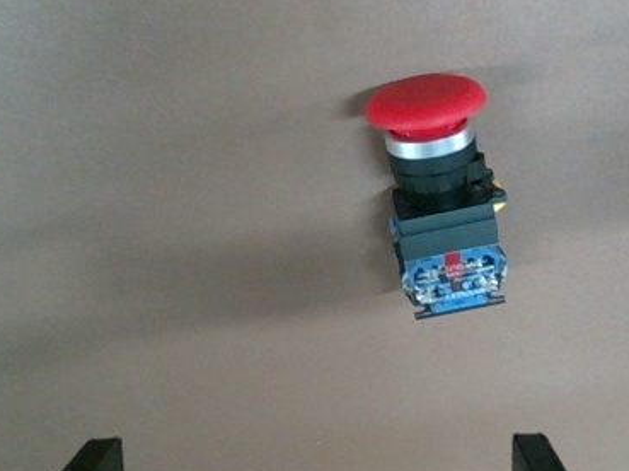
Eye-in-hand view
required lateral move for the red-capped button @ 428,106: right
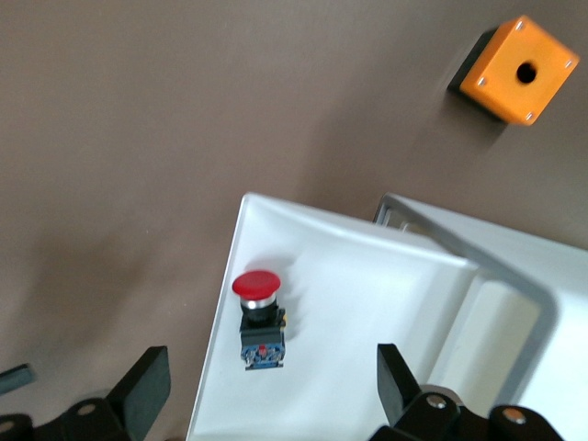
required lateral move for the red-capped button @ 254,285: left
